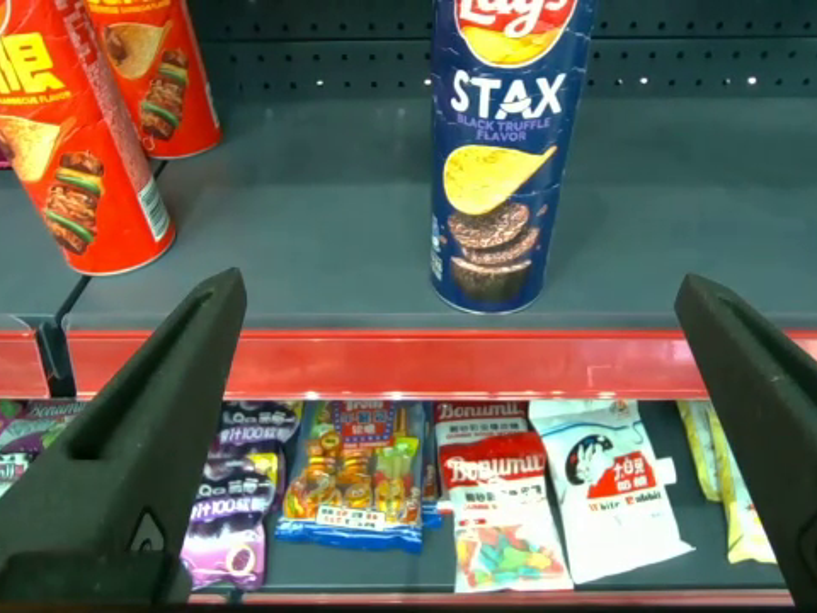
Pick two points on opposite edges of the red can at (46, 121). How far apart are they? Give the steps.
Real span: about 6.5 cm
Opposite edges: (2, 149), (113, 81)
Span in pixels = sqrt((113 - 2)^2 + (149 - 81)^2) = 130 px
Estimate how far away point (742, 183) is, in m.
0.403
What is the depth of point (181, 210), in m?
0.381
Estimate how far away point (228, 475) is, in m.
0.671
